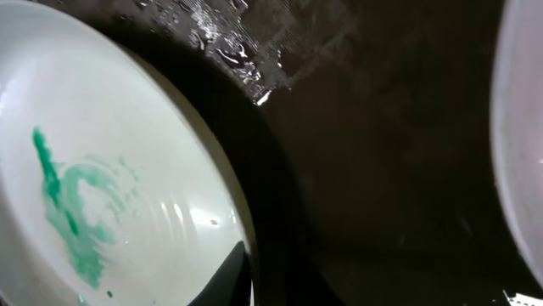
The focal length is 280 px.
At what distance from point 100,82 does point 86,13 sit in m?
0.027

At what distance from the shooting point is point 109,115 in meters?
0.108

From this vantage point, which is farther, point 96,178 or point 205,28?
point 96,178

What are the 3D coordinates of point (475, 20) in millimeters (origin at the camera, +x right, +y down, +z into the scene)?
(50, -31, 65)

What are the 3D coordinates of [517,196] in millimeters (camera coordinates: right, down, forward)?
(63, 11, 70)

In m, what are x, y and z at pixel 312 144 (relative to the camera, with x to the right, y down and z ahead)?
(0.014, -0.002, 0.088)

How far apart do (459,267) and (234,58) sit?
0.096m

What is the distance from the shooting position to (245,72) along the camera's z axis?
89 mm

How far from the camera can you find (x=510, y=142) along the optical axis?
6.6 centimetres

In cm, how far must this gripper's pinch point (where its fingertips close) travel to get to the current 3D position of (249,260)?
1.5

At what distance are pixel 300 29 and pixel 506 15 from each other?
0.049 m

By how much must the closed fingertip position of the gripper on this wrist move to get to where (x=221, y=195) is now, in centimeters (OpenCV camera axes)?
(-1.7, -1.9, 0.4)

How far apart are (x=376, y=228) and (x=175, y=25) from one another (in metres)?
0.095

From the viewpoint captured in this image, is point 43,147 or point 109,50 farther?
point 43,147

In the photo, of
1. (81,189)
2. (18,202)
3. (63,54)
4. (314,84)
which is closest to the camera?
(314,84)

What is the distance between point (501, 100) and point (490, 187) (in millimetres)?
24

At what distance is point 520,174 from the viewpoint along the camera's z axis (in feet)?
0.221

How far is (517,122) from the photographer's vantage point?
0.065m

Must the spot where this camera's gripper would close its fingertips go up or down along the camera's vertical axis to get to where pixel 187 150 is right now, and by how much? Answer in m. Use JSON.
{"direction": "up", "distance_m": 0.036}

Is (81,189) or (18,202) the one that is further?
(18,202)

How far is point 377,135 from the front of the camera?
0.265 feet

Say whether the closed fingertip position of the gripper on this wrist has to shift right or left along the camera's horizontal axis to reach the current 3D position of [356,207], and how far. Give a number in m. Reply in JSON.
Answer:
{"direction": "right", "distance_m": 0.029}

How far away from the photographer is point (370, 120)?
0.080 metres

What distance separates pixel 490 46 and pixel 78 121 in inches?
5.66

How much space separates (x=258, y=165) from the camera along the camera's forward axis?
97 millimetres

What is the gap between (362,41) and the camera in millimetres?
75

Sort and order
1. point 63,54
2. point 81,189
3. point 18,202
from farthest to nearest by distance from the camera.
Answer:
1. point 18,202
2. point 81,189
3. point 63,54
